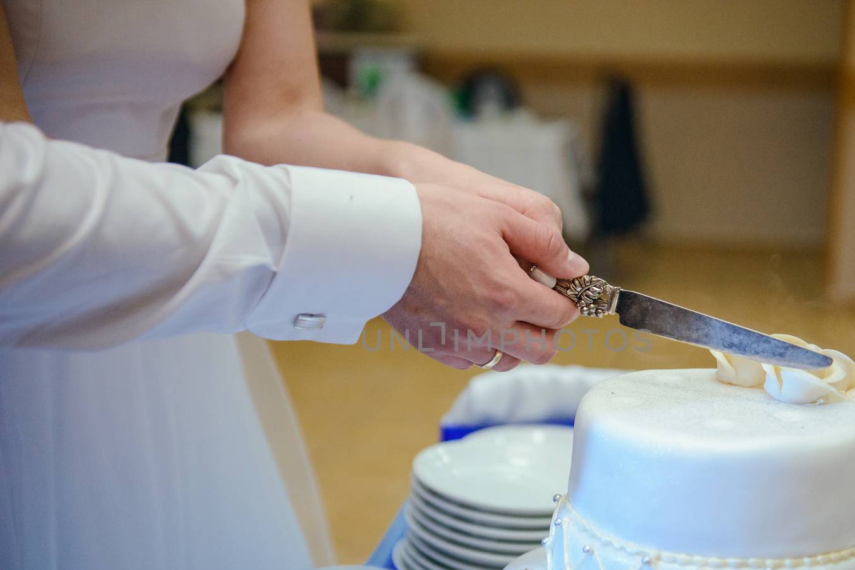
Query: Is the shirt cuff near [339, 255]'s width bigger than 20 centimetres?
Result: No
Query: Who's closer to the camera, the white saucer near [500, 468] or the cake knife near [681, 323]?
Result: cake knife
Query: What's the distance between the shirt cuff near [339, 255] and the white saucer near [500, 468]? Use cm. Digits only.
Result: 33.2
